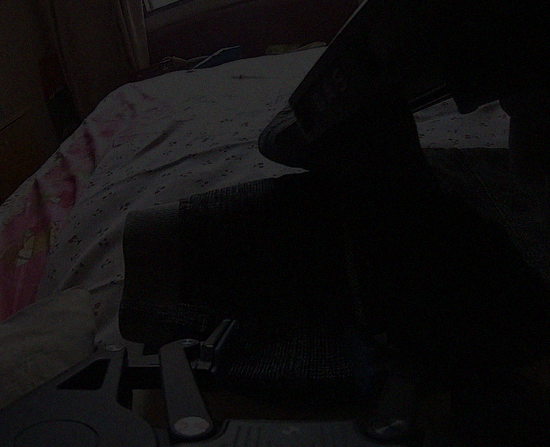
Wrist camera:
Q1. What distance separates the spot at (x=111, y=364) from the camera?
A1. 80mm

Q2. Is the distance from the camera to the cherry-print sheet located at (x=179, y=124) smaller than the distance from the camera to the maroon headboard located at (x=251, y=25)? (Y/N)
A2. Y

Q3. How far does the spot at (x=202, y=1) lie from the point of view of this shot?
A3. 1798mm

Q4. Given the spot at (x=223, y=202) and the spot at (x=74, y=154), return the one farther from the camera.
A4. the spot at (x=74, y=154)

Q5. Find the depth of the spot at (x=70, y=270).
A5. 274mm

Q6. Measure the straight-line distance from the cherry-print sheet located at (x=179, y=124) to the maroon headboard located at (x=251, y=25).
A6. 1666mm

